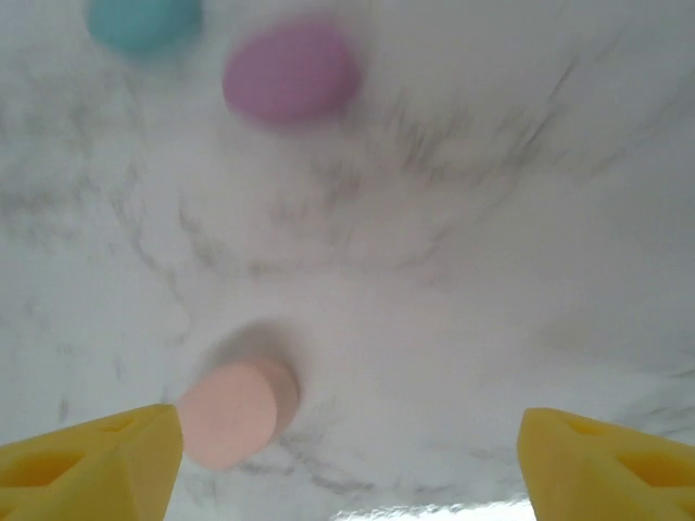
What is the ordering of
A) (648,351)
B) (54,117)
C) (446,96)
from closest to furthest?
(648,351), (446,96), (54,117)

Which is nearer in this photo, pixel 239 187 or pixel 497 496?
pixel 497 496

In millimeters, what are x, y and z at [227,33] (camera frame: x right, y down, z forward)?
(-61, -118, 217)

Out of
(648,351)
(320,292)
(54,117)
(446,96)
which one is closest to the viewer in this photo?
(648,351)

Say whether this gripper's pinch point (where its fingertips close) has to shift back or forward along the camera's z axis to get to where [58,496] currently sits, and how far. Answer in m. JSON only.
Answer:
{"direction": "back", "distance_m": 0.035}

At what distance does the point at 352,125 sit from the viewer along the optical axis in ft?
0.625

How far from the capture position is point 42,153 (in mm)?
273

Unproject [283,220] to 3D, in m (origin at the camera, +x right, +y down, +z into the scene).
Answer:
(-0.030, -0.020, 0.204)

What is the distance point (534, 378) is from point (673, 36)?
0.422 ft

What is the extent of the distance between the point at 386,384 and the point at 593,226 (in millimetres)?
102

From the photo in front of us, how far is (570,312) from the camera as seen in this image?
0.514ft

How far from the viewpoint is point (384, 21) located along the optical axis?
0.185m

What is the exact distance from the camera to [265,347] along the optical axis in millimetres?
207

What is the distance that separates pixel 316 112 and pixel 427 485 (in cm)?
16.3

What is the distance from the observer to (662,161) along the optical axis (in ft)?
0.479

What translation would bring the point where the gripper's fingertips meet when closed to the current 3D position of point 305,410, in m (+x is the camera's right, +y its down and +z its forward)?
(-0.020, 0.033, 0.106)

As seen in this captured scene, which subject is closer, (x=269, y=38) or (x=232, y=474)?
(x=269, y=38)

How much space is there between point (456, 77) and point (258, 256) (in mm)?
119

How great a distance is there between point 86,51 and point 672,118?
0.993ft

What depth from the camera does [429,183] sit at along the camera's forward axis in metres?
0.177

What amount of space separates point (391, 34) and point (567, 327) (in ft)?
0.459

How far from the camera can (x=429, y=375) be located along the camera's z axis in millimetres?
177

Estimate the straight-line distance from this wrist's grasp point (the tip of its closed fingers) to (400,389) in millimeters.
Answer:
93

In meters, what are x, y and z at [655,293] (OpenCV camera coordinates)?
(0.106, 0.010, 0.147)

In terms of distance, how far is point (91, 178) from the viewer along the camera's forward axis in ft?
0.838

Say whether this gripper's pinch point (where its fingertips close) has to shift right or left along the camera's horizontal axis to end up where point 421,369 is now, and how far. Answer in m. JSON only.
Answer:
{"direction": "right", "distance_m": 0.030}
